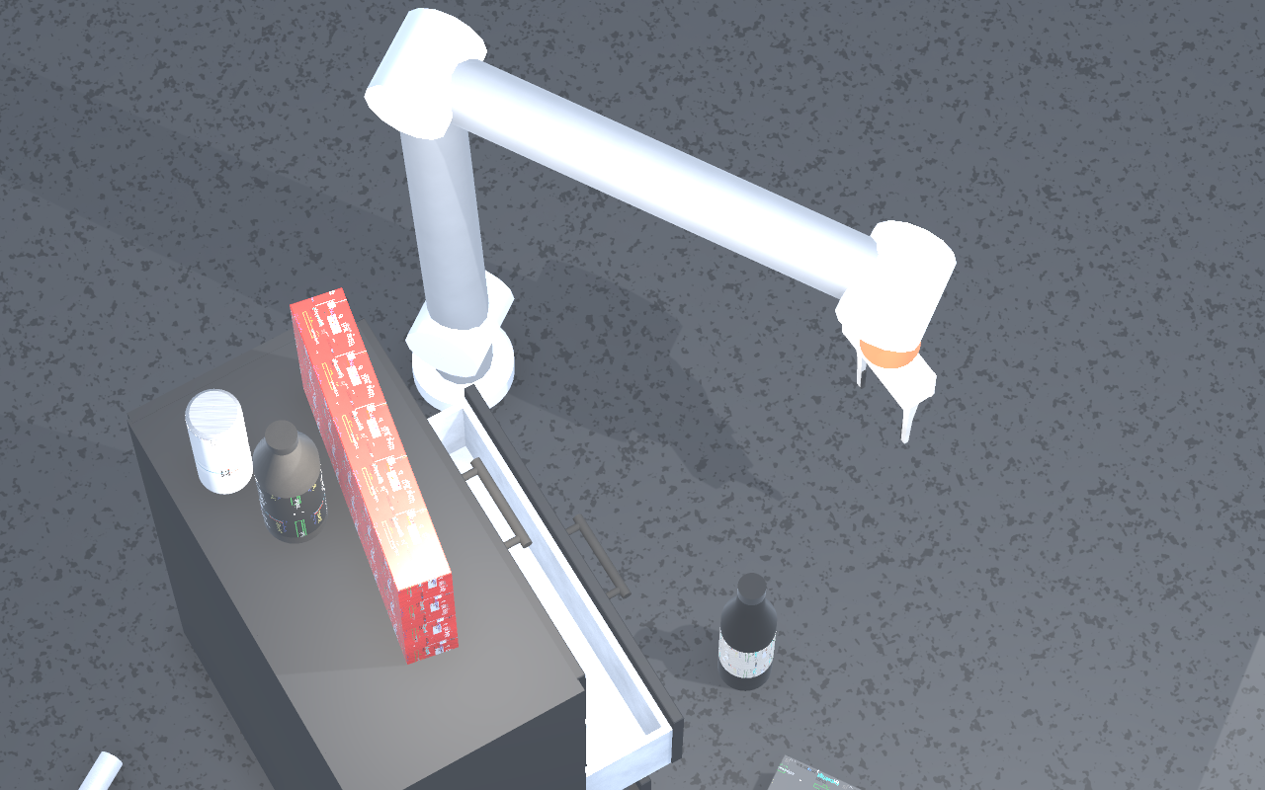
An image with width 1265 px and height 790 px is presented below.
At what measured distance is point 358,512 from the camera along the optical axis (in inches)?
141.64

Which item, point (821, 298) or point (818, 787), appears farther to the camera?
point (821, 298)

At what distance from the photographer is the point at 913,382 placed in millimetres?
3843

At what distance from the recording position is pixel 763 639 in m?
4.094

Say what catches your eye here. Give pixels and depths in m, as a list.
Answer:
- bottle (747, 636): 4.084 m
- box (375, 476): 3.509 m

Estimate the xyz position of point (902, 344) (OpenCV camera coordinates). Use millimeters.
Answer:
(262, -49, 3745)

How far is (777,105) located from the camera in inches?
178.32

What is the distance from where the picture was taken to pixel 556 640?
3656mm

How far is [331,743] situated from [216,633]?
1.216ft

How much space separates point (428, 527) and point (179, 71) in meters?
1.219

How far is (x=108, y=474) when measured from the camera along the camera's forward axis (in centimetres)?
432.3

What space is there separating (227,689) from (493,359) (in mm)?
509

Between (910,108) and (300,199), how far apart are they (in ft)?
2.369

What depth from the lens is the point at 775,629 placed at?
4.105 m

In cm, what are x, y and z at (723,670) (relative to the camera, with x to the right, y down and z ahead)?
(9.9, 29.9, 419.5)

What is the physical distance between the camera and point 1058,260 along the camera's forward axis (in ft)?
14.585

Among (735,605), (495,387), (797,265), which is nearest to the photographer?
(797,265)

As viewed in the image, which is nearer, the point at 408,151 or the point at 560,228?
the point at 408,151
